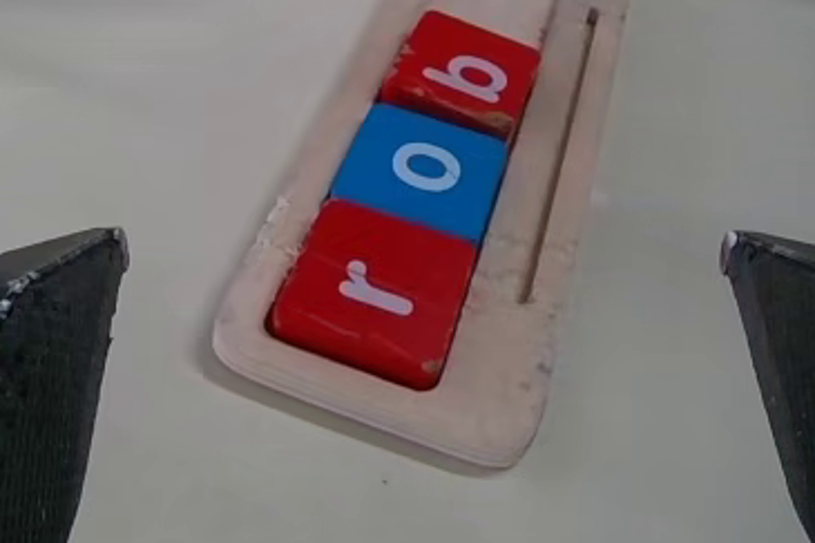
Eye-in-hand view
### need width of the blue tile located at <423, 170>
3.1 centimetres

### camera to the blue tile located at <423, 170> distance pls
18.4 centimetres

